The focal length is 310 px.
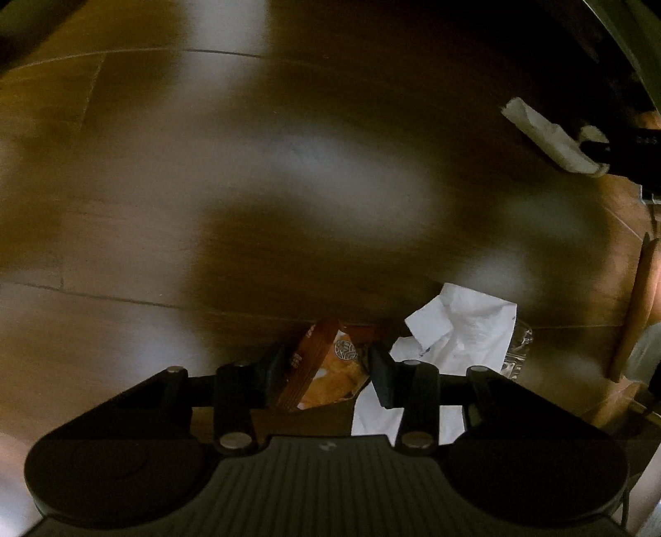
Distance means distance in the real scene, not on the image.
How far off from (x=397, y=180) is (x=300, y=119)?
60 mm

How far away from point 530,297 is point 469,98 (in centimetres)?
14.9

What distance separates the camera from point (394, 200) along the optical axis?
0.158m

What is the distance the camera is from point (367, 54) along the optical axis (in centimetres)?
14.2

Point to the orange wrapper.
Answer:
[326, 364]

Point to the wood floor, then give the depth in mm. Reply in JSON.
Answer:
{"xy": [207, 186], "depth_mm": 134}

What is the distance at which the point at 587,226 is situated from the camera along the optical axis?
21.2 centimetres

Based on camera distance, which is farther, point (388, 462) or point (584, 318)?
point (584, 318)

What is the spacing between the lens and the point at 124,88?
0.112 meters

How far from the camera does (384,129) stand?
0.152 m

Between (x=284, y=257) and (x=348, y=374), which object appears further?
(x=284, y=257)

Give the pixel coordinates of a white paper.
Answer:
(459, 331)

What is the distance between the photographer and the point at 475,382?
0.271ft

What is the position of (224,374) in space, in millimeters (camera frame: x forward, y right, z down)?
(93, -33, 33)

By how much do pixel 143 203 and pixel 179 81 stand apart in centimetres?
6.4

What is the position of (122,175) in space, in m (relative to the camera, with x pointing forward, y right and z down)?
(0.122, -0.099, -0.047)

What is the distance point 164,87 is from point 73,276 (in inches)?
4.22

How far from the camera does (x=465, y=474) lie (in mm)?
48

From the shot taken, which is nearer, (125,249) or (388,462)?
(388,462)

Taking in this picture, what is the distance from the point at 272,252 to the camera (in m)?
0.147
